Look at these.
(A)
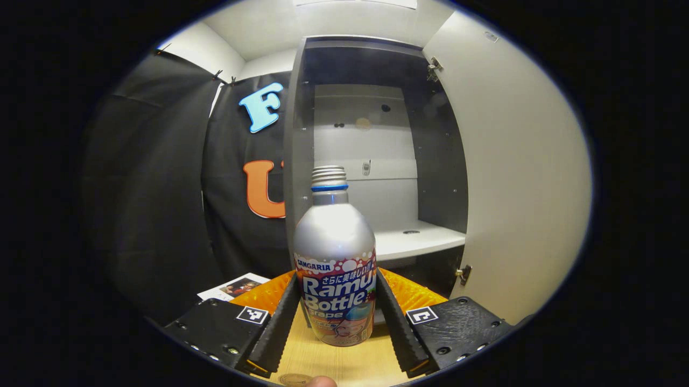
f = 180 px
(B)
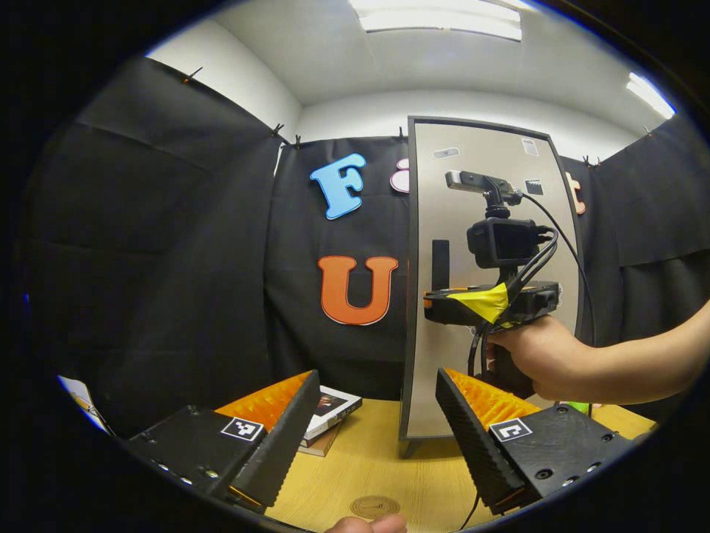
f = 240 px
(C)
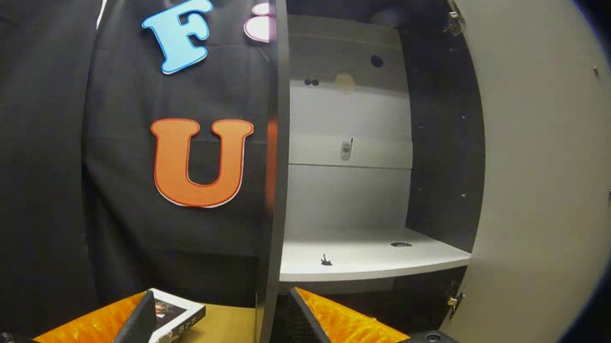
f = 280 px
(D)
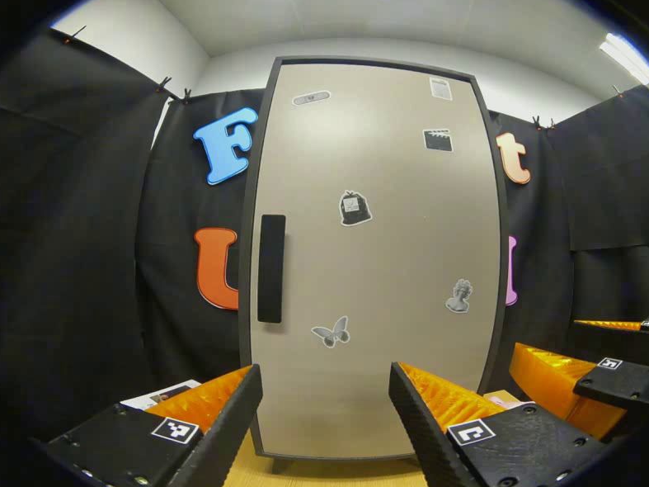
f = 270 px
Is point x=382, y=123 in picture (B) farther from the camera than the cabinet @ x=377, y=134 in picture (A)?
yes
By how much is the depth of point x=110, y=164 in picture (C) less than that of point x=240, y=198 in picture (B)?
5.3 inches
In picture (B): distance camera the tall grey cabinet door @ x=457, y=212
14.7 inches
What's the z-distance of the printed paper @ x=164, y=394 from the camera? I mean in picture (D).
17.8 inches
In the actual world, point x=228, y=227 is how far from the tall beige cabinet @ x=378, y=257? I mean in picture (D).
24.1 inches
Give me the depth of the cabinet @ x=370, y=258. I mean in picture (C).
15.5 inches
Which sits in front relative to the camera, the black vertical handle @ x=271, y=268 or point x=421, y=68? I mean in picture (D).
the black vertical handle @ x=271, y=268
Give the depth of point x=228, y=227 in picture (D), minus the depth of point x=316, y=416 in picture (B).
12.9 inches
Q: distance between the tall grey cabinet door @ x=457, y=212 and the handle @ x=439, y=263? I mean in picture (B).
4.3 inches
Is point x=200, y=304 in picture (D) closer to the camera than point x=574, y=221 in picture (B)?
no
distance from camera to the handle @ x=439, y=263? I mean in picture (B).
14.5 inches
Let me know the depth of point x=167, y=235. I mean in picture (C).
26.9 inches
